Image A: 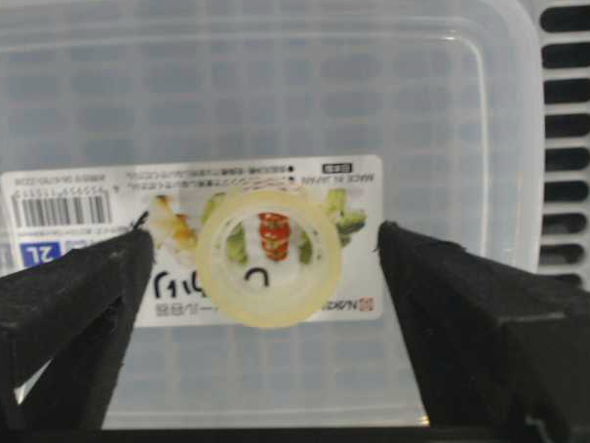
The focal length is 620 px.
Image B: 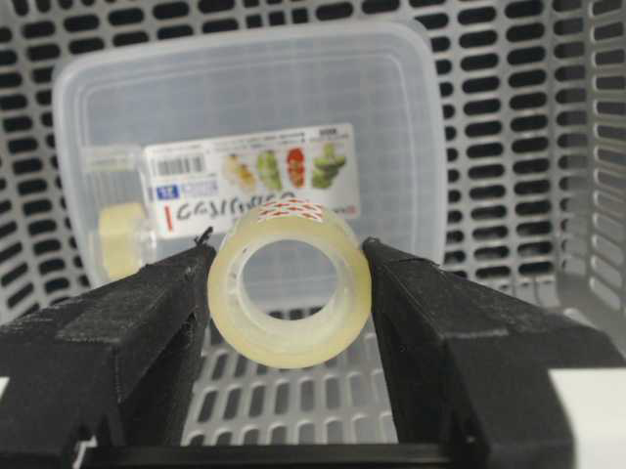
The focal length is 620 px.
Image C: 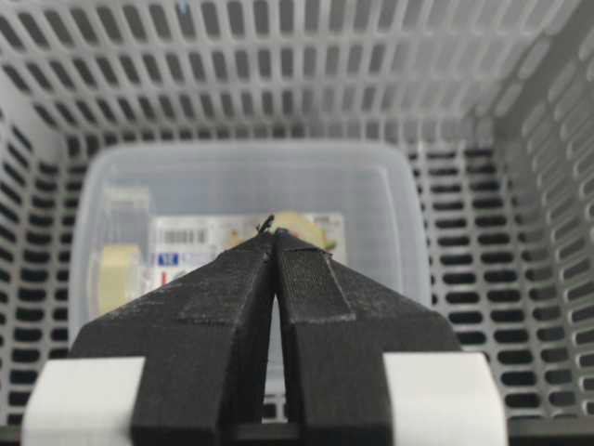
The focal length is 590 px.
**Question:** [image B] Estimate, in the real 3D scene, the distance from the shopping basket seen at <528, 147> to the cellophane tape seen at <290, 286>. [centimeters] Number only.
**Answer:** 18.8

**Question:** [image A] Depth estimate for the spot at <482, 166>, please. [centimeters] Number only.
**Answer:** 18.5

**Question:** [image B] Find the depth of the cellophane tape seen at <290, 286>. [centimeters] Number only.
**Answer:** 35.6

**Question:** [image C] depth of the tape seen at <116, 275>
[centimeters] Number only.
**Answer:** 30.8

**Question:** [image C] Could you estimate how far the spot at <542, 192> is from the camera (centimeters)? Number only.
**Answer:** 42.1

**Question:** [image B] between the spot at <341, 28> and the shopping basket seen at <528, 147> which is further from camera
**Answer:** shopping basket seen at <528, 147>

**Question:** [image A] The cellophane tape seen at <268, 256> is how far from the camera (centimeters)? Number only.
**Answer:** 19.0

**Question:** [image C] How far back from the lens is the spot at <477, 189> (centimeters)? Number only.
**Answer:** 45.5

